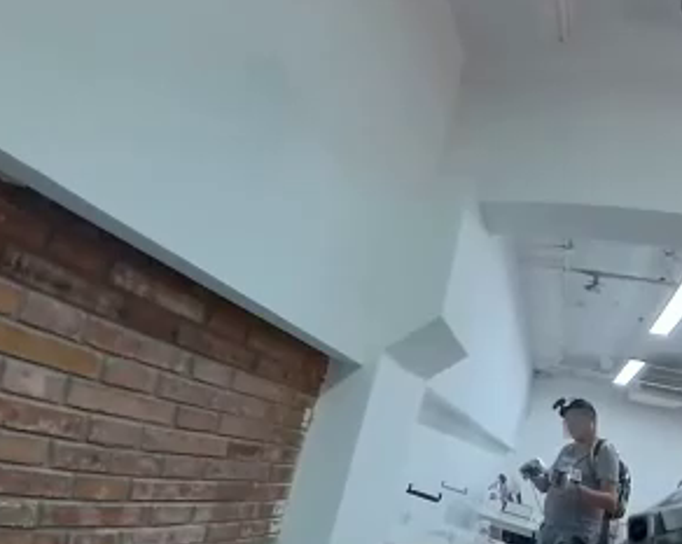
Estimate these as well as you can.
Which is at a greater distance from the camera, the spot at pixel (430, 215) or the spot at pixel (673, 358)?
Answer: the spot at pixel (673, 358)
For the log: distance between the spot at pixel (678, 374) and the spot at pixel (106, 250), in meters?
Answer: 5.4 m
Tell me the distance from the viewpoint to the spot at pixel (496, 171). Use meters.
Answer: 1.4 m
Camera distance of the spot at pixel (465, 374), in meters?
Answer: 1.6 m
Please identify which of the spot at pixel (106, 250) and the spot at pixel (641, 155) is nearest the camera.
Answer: the spot at pixel (106, 250)
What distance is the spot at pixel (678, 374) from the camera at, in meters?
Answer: 3.2 m
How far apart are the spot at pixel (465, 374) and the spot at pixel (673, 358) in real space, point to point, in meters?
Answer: 3.6 m
